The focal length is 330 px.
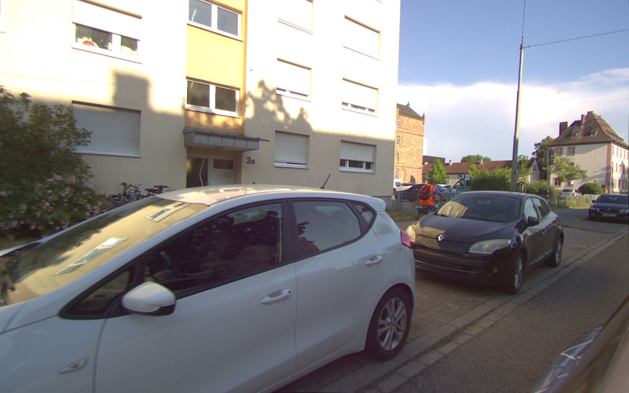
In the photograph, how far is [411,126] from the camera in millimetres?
75132

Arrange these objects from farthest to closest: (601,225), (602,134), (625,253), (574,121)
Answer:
(574,121)
(602,134)
(601,225)
(625,253)

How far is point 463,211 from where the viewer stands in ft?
22.6

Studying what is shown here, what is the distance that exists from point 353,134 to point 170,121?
26.8 ft

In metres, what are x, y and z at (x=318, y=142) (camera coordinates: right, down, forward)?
(0.37, -2.11, 14.15)

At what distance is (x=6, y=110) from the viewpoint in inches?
272

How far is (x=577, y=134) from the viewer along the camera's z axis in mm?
71124

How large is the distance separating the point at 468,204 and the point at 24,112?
11.0m

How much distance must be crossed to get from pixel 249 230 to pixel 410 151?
76239mm

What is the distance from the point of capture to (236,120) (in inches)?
478

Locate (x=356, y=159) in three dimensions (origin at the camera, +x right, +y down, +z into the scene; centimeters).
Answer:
(224, -156, 1572)

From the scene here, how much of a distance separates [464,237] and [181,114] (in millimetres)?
9292

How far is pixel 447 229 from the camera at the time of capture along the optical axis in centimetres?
512

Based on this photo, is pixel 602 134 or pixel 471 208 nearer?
pixel 471 208

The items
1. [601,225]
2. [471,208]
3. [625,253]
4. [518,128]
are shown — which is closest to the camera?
[471,208]

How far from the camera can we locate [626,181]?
72.6 metres

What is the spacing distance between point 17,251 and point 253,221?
1.91m

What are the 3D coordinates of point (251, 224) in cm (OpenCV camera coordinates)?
(-65, 34, 359)

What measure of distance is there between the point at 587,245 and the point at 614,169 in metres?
78.0

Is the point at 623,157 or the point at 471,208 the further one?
the point at 623,157

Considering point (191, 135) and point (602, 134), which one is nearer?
point (191, 135)

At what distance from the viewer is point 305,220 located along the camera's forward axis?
139 inches

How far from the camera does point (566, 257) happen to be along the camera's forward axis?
7.33 meters
